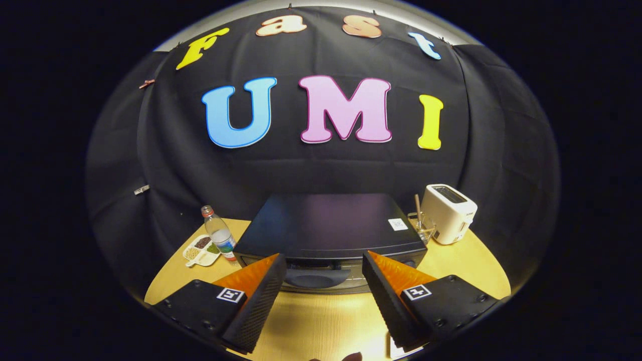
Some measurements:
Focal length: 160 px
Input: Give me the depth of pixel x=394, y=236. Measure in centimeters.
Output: 26.3 centimeters from the camera.
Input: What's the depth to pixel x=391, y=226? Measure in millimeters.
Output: Around 296 millimeters.
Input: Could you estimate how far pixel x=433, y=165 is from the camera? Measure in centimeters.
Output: 64.9 centimeters from the camera.
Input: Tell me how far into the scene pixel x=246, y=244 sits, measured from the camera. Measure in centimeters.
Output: About 24.7 centimeters from the camera.
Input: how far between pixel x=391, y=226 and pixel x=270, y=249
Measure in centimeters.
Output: roughly 23.5 centimeters
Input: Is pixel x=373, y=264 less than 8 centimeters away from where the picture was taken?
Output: Nope.
